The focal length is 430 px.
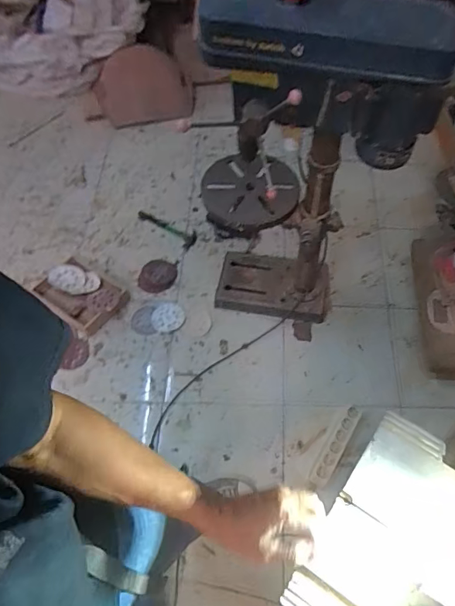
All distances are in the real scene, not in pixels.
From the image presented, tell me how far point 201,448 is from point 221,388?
0.678ft

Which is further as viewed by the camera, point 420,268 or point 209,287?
point 209,287

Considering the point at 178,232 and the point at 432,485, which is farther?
the point at 178,232

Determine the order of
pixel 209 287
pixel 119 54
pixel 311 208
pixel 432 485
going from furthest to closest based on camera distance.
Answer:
pixel 119 54, pixel 209 287, pixel 311 208, pixel 432 485

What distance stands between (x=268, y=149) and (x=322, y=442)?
86.6 centimetres

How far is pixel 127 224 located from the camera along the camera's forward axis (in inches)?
72.36

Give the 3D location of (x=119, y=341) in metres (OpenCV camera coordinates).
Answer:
(-0.366, 0.140, 1.561)

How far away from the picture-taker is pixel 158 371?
1.480 m

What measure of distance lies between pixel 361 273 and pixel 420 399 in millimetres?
561

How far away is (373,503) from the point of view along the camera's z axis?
1.791 ft

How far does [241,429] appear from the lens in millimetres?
1351

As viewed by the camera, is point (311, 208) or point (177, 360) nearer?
point (311, 208)

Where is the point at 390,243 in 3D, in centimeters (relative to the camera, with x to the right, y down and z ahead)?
(66.5, -23.7, 170.8)

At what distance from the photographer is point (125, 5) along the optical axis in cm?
211.1

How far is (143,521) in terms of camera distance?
0.596m

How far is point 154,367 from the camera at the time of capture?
1491mm

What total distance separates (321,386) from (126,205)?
3.508ft

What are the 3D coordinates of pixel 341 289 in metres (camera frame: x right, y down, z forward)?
(0.438, -0.048, 1.609)

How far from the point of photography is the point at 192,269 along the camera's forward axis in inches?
66.94

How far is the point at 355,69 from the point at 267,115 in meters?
0.197

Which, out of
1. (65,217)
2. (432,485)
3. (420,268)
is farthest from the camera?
(65,217)

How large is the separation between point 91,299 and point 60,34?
1224 millimetres

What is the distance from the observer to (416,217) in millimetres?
1724
